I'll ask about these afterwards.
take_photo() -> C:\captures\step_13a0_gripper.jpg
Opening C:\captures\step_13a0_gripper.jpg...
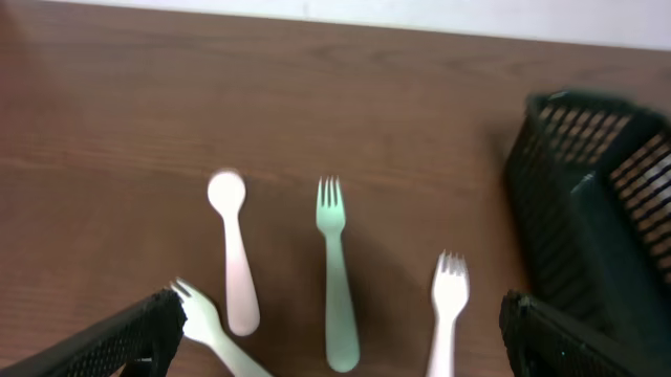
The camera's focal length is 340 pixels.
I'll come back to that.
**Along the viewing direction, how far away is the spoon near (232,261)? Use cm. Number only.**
27.4

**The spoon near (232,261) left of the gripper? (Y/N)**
Y

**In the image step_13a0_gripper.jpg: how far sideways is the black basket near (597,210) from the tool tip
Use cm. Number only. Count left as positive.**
-25.7

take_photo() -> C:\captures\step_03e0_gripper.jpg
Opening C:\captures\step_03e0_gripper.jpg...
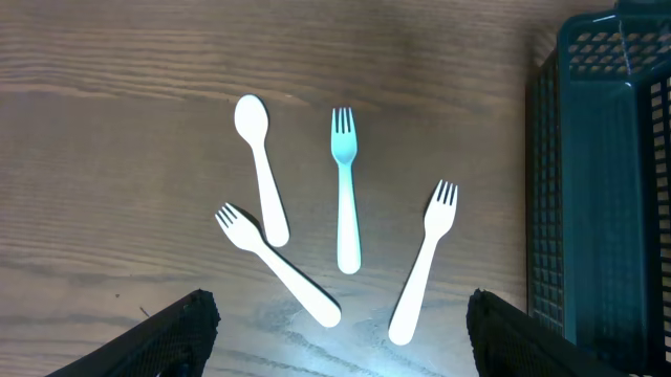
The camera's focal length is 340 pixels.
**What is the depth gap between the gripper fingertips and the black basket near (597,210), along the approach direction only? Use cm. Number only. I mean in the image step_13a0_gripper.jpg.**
22.0

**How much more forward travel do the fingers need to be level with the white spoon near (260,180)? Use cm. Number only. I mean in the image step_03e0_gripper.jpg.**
24.2

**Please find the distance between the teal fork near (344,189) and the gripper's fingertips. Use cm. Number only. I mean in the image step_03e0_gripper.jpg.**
24.4

